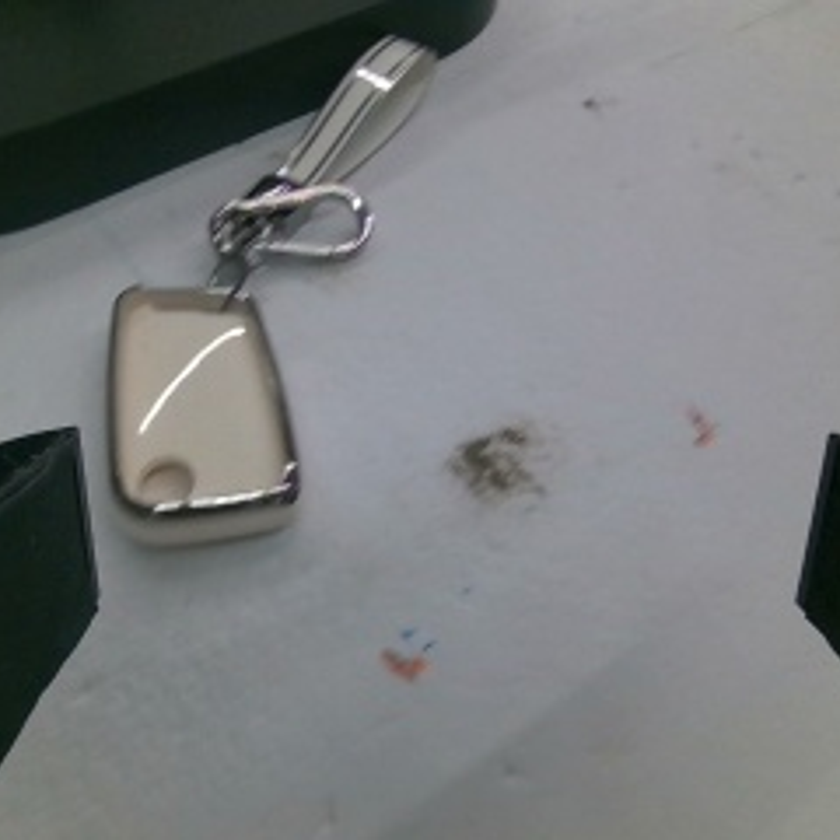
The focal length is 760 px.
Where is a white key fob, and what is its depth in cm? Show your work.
Pixel: (204, 435)
Opposite edges: (110, 419), (284, 408)
Apparent span = sqrt((284 - 110)^2 + (419 - 408)^2) = 174 px
Actual span: about 3.9 cm
Depth = focal length * actual span / apparent span = 760 * 3.9 / 174 = 17.0 cm
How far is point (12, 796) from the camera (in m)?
0.140
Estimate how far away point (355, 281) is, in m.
0.218
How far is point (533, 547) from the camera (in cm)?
17.5
